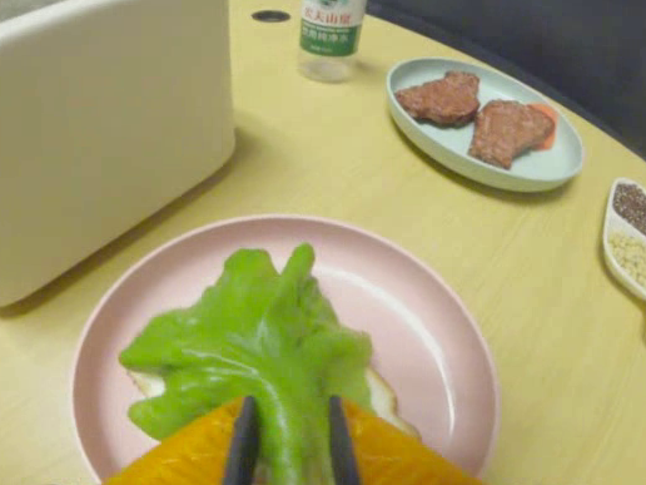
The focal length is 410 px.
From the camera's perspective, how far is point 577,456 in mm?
196

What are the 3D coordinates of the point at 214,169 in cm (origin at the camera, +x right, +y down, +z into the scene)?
(-7.7, -5.9, 28.0)

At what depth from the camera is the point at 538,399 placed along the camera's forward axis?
0.221 metres

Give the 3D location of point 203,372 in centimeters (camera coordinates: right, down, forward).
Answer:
(-4.5, 5.7, 14.3)

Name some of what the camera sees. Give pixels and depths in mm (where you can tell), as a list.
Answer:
- pink plate (433, 340): 218 mm
- pale blue dish (540, 171)

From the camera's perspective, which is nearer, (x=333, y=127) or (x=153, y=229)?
(x=153, y=229)

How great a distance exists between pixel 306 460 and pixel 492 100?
384 mm

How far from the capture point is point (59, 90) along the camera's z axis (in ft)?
0.477

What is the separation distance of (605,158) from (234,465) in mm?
489

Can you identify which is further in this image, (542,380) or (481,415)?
(542,380)

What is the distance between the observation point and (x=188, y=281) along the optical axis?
22.2cm

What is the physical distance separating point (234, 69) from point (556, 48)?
1.528ft

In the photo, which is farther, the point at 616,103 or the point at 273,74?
the point at 616,103

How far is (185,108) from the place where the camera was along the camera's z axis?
0.216m

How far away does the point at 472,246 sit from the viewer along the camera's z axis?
0.944 ft

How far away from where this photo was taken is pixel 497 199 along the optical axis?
0.316m

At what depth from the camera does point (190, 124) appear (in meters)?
0.231

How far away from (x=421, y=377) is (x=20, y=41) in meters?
0.269
